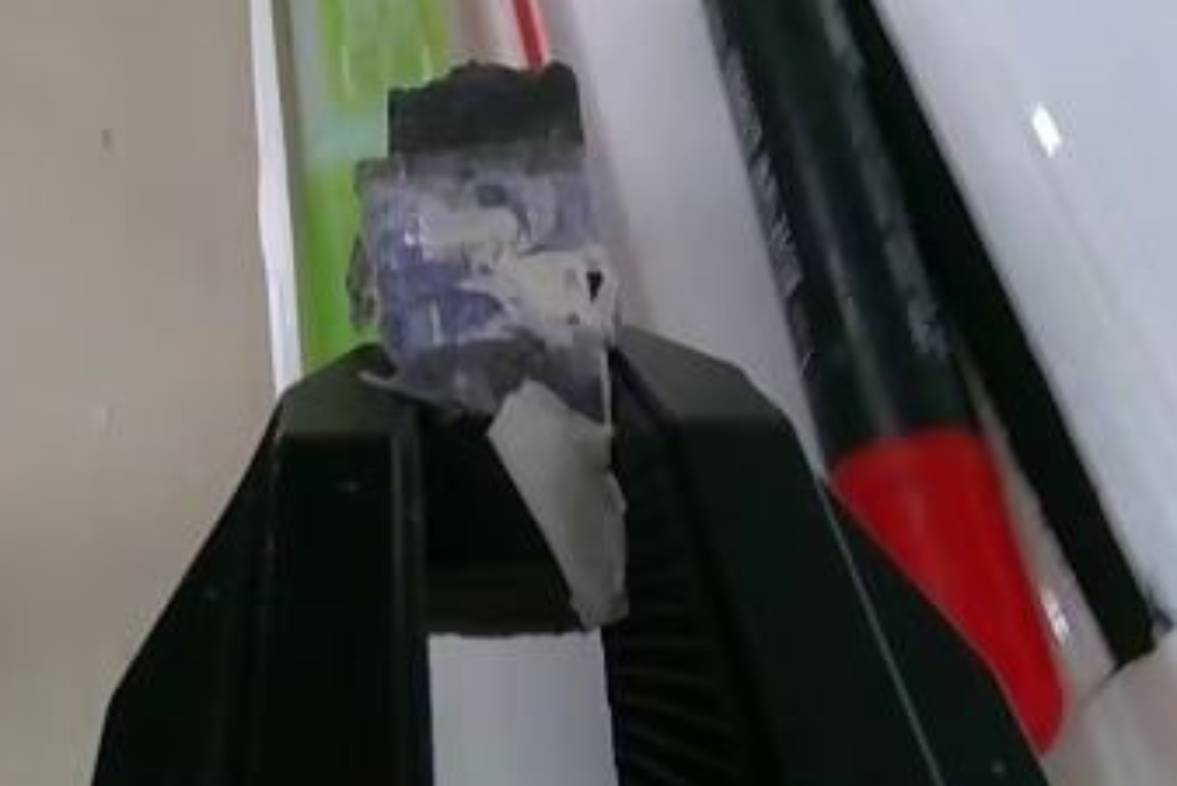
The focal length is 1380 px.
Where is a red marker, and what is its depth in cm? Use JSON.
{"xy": [888, 406], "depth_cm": 15.4}
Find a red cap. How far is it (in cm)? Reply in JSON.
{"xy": [920, 494], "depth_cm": 14.9}
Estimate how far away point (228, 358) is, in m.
0.19
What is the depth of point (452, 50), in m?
0.20
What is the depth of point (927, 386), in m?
0.15
